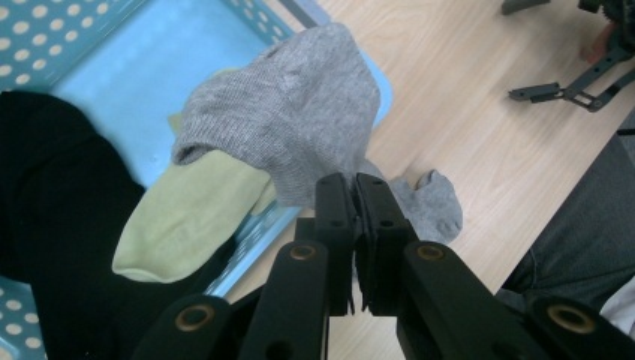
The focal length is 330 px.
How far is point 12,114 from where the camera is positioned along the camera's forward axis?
23.1 centimetres

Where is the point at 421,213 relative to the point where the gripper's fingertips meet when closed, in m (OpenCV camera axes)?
(0.082, 0.022, 0.173)

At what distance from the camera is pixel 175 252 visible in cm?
25.2

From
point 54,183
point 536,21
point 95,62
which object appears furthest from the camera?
point 536,21

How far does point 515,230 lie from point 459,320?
0.322 meters

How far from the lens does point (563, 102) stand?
1.092 ft

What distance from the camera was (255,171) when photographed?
0.858ft

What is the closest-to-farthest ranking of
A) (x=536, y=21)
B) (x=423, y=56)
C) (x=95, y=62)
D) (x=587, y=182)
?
(x=95, y=62)
(x=423, y=56)
(x=536, y=21)
(x=587, y=182)

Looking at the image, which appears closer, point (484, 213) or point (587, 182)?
point (484, 213)

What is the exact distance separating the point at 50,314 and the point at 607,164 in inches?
24.12

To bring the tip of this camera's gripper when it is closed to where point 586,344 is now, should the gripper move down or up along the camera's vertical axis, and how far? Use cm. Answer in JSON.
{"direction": "down", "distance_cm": 1.8}

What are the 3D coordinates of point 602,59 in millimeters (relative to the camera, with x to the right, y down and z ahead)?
(236, -100, 267)

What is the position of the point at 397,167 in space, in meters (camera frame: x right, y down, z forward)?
(0.074, -0.012, 0.302)

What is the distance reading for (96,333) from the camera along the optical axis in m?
0.238

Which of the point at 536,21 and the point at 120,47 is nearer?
the point at 120,47

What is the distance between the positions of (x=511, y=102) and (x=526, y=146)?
46 millimetres

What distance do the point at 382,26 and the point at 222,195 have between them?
210mm

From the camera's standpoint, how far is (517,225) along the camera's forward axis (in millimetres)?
322

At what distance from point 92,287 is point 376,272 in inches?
9.92

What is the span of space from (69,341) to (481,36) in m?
0.432

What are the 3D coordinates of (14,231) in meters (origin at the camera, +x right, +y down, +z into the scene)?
(-0.218, 0.037, 0.232)

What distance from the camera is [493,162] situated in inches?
12.55

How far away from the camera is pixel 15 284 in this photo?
0.240m

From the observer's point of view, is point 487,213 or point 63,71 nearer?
point 63,71

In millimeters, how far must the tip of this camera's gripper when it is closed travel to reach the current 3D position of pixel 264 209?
162

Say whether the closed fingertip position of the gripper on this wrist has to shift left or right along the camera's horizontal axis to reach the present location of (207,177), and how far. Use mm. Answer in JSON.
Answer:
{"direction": "left", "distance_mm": 98}

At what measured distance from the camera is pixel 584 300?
1.404 feet
